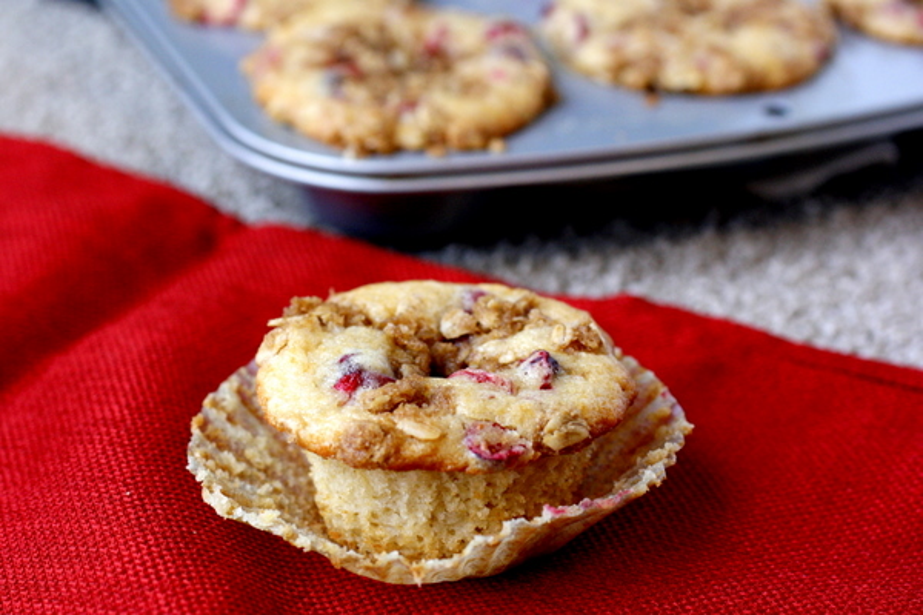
> From end to end, how long is the muffin in foreground located at (434, 429)? Roughly is fine.
Approximately 10cm.
> Give me the depth of the muffin in foreground located at (434, 429). Roughly is fine.
It's roughly 30cm from the lens.
> How long would the golden brown muffin top located at (439, 377) be if I held it up to a ruler? Roughly is fine.
I'd put the golden brown muffin top located at (439, 377) at 8cm.
